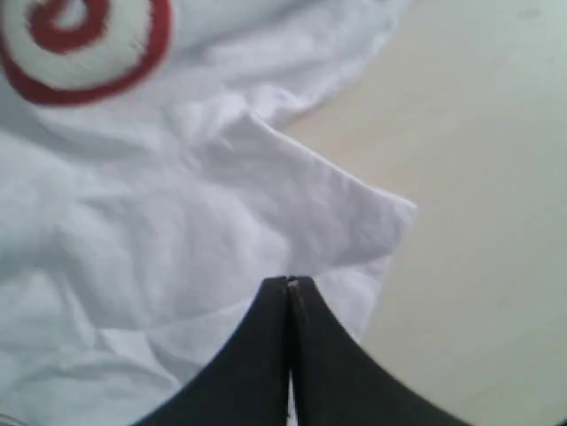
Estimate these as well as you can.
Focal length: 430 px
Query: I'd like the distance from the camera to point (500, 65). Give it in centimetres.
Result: Approx. 26.4 cm
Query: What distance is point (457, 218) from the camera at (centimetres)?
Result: Approx. 25.6 cm
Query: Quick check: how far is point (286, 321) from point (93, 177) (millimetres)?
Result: Approx. 180 mm
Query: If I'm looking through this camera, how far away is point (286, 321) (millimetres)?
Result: Approx. 94 mm
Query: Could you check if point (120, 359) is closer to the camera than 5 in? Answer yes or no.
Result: No
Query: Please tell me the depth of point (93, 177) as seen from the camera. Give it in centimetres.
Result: Approx. 23.8 cm
